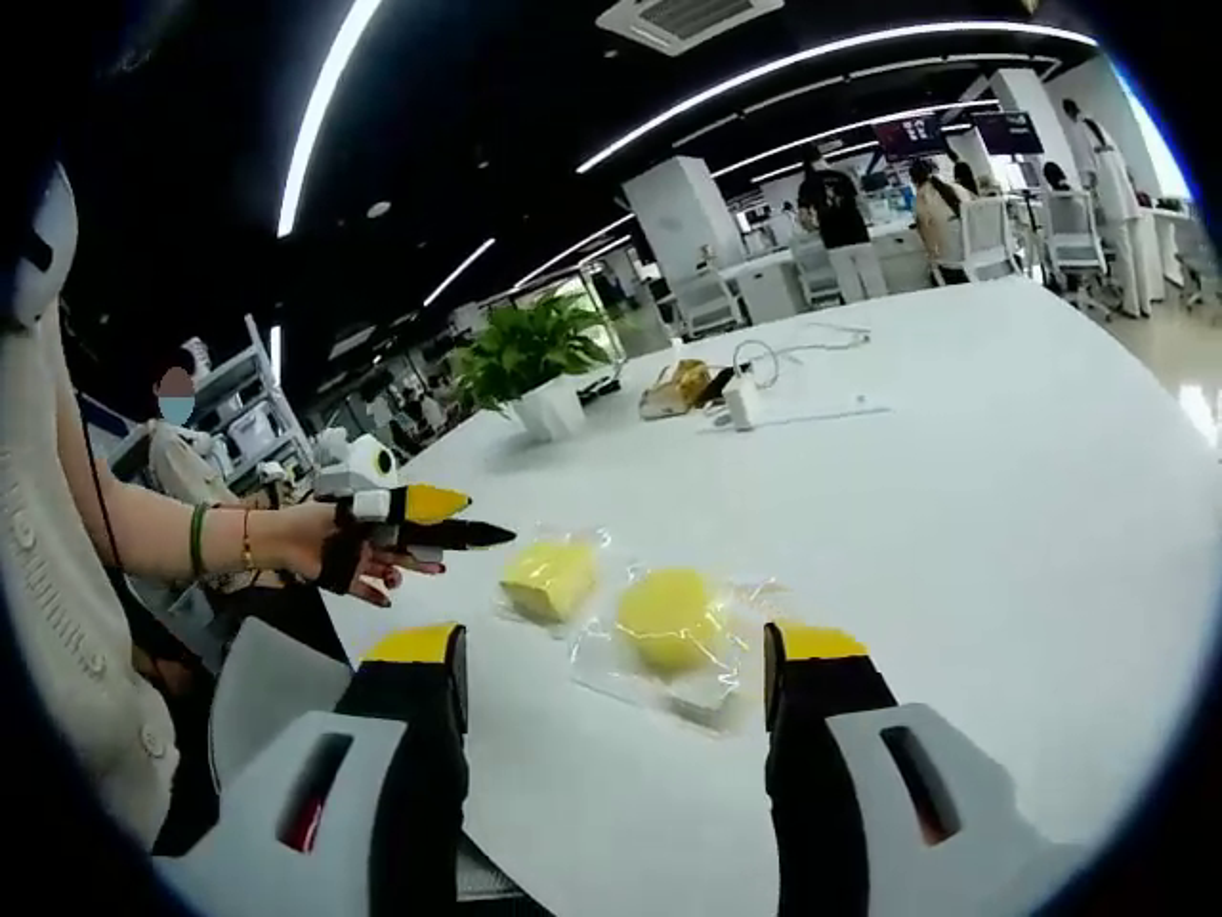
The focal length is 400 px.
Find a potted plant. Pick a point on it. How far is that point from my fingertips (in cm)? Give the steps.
Where the fingertips would meet: at (646, 616), depth ~ 12.8 cm
Potted plant: at (516, 367), depth ~ 82.7 cm
Ahead = object depth - fingertip depth = 82.7 - 12.8 = 69.9 cm
Right of the fingertips ~ -21.5 cm
Down from the fingertips ~ -23.4 cm
Total distance = sqrt(ahead**2 + right**2 + down**2) = sqrt(69.9**2 + (-21.5)**2 + (-23.4)**2) = 76.8 cm
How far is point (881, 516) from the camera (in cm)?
28.9
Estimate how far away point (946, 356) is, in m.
0.44
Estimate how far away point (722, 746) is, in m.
0.19
